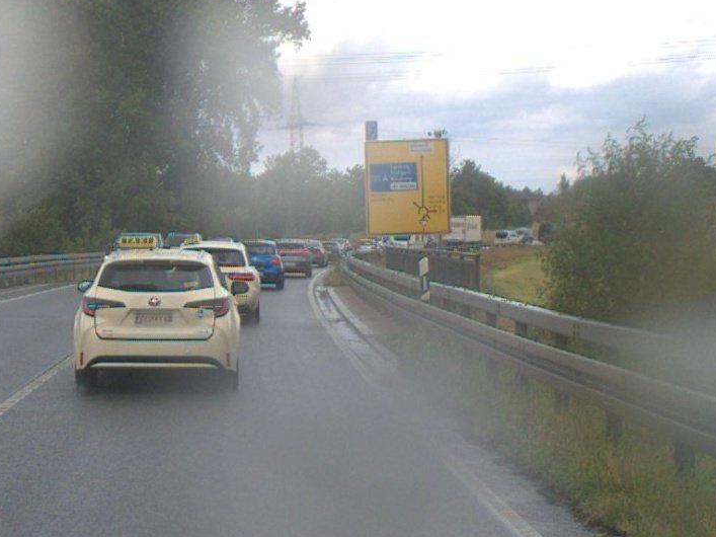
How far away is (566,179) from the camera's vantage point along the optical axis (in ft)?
67.9

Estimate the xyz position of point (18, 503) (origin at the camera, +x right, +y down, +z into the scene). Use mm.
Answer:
(-1985, 1314, 9484)

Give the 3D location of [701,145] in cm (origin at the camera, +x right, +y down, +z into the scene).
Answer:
(431, -148, 2108)

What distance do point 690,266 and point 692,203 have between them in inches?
40.2

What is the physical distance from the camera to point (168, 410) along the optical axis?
15.3m

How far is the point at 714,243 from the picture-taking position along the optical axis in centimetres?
2049

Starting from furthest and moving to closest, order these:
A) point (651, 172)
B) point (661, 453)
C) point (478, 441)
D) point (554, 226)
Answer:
1. point (554, 226)
2. point (651, 172)
3. point (478, 441)
4. point (661, 453)

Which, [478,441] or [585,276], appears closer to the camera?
[478,441]

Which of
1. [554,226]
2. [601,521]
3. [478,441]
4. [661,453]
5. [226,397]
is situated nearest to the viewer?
[601,521]

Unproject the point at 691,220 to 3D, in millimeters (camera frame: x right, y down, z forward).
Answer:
(4064, -570, 20560)

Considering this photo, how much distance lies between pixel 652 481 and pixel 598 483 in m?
0.64

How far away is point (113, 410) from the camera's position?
597 inches

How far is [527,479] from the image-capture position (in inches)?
446

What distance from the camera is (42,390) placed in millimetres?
16835

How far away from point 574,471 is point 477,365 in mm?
9300

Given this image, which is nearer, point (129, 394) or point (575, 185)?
point (129, 394)

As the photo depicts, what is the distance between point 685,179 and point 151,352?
25.1ft

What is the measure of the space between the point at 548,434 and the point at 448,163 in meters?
68.3

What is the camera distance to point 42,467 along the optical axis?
11128 millimetres

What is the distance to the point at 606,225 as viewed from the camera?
68.0 feet

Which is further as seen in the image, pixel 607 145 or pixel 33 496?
pixel 607 145

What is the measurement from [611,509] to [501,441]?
3.44 meters

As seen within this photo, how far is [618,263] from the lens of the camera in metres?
20.4
